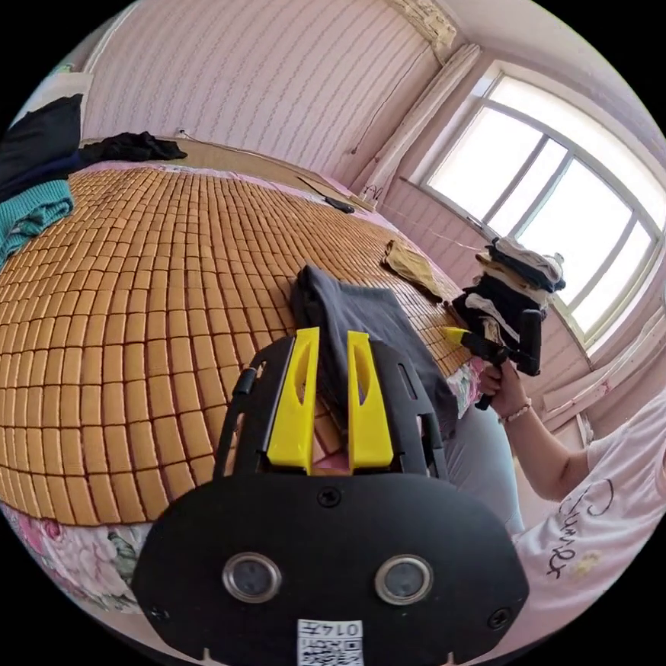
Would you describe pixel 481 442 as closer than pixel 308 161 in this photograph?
Yes

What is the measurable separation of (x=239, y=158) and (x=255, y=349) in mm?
1251

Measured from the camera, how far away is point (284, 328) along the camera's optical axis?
0.905 ft

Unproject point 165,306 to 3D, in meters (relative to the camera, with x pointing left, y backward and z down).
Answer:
(0.192, -0.200, -0.029)

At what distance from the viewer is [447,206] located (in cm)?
145.0

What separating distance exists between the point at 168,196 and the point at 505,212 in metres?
2.089

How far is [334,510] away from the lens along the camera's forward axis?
0.140 ft

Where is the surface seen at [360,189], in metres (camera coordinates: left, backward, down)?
(-0.270, -1.816, -1.409)

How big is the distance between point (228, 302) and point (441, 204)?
1925mm

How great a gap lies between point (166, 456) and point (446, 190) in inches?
92.83

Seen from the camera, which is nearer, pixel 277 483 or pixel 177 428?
pixel 277 483

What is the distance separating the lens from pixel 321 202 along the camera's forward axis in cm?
86.9

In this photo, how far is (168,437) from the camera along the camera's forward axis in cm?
12.9

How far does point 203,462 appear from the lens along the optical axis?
0.133 meters

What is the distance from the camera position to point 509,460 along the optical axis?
0.323m

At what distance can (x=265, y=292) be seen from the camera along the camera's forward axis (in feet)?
0.988

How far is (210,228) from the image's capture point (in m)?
0.348

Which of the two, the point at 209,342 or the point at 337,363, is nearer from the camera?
the point at 209,342

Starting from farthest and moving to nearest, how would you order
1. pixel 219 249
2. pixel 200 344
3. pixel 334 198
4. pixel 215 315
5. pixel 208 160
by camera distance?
1. pixel 334 198
2. pixel 208 160
3. pixel 219 249
4. pixel 215 315
5. pixel 200 344

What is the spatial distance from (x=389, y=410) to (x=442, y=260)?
183.7cm

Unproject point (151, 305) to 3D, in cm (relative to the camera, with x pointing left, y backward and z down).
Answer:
(20.6, -19.0, -3.0)

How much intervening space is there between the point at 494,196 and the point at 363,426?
2.138 m

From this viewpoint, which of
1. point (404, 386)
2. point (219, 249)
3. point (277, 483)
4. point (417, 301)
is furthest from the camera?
point (417, 301)
